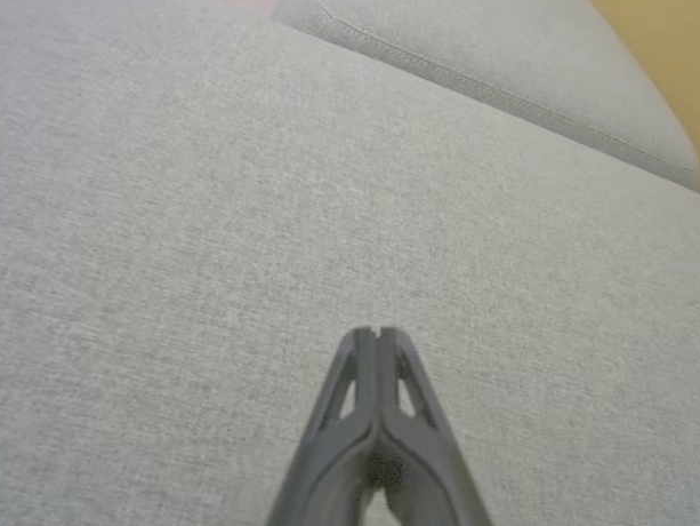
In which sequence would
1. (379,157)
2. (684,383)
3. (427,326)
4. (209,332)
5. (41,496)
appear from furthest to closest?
1. (379,157)
2. (684,383)
3. (427,326)
4. (209,332)
5. (41,496)

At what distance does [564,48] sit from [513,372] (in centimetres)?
59.4

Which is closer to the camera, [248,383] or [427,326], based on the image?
[248,383]

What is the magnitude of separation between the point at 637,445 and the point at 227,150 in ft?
0.76

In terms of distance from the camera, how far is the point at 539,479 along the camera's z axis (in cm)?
20.3

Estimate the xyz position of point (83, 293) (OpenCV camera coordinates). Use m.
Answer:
(-0.092, 0.011, 0.195)

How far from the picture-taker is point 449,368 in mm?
224

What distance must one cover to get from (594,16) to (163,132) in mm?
931

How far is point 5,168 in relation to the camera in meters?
0.22

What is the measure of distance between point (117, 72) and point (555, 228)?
25.4 cm

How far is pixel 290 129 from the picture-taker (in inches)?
12.04

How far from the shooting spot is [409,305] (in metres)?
0.24

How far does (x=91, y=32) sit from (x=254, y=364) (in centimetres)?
23.1

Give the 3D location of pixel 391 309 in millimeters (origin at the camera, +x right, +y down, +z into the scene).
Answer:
(18, 20, 235)

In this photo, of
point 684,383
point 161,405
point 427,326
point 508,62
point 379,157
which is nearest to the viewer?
point 161,405

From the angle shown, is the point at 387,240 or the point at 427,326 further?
the point at 387,240

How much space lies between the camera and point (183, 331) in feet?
0.65

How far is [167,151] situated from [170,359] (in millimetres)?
112

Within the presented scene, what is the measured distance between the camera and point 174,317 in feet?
0.65

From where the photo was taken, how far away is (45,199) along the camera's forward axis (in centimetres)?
21.8

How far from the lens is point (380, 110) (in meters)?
0.36

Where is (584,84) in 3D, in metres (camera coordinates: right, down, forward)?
(0.279, -0.213, 0.661)

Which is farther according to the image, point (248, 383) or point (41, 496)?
point (248, 383)
